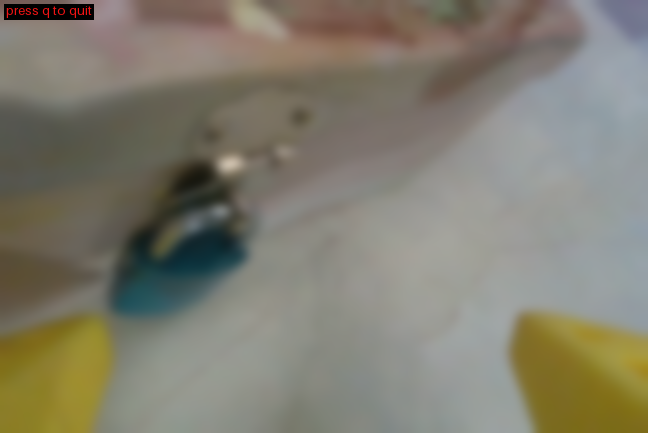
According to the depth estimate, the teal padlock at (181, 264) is 9 cm from the camera.
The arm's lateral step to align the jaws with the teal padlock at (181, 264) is 3 cm to the left.
